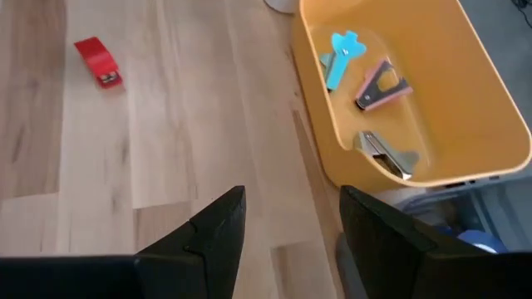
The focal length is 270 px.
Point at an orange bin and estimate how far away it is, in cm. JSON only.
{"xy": [455, 121], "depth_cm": 24.0}
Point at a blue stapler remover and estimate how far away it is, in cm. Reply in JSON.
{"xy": [347, 49], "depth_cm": 23.6}
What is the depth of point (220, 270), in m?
0.07
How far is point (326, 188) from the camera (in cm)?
22.5
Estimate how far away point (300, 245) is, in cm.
20.3
